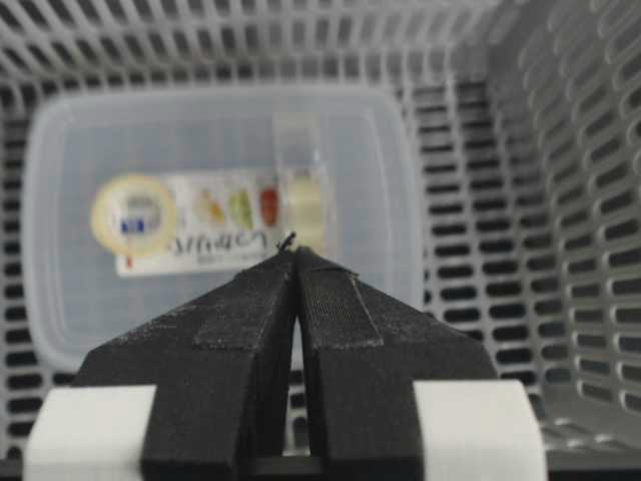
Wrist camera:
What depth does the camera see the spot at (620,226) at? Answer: Approx. 14 inches.
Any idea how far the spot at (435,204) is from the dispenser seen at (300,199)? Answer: Approx. 5 inches.
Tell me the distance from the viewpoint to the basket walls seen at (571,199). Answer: Approx. 15 inches.
